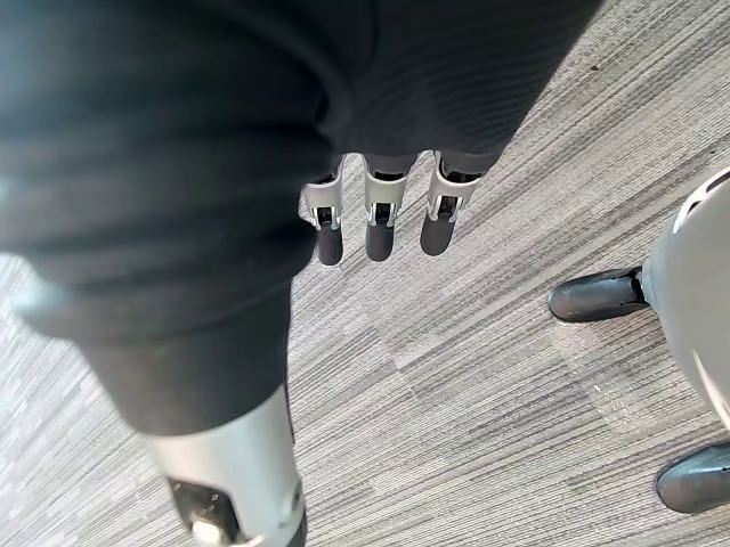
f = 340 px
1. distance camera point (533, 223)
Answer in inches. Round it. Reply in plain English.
Point (533, 223) has a depth from the camera of 21 inches.
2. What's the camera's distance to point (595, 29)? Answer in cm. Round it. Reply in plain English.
Point (595, 29) has a depth from the camera of 49 centimeters.
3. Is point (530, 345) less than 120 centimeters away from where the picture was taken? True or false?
True
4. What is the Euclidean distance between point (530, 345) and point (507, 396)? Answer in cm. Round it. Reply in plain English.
Taking depth into account, point (530, 345) and point (507, 396) are 9 centimeters apart.
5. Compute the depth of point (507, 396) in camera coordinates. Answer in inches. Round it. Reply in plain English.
Point (507, 396) lies at roughly 22 inches from the camera.
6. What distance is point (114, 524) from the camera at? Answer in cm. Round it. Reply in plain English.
Point (114, 524) sits 109 centimeters from the camera.
